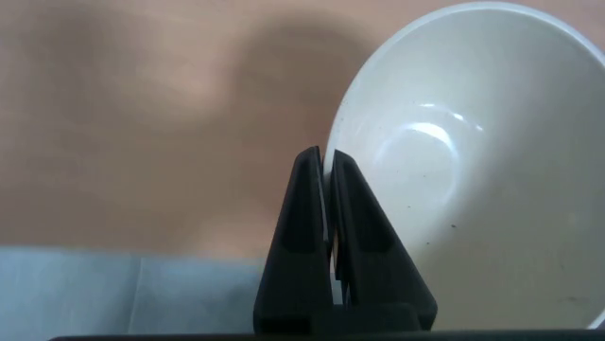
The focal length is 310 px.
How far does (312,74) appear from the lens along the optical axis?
0.205 m

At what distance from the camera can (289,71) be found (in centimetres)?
20.2

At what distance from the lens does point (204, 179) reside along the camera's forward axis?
18.2 centimetres

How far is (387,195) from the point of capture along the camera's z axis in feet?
0.614

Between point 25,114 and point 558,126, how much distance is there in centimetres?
29.0

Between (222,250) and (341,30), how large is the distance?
0.167 meters

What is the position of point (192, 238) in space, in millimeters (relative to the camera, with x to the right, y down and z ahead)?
(-63, 36, 176)

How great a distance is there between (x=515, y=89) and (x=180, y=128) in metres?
0.192

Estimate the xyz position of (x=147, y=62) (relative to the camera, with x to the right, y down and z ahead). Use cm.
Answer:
(-9.3, -6.7, 18.3)

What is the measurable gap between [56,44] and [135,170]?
8.4 centimetres

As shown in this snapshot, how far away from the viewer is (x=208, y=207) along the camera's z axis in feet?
0.590

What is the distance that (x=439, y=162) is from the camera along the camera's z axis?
0.194 m

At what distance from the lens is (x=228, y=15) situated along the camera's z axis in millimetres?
198

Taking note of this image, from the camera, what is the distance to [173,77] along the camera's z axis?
186mm

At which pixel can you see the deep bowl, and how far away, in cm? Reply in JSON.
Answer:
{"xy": [474, 180], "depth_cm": 19.4}
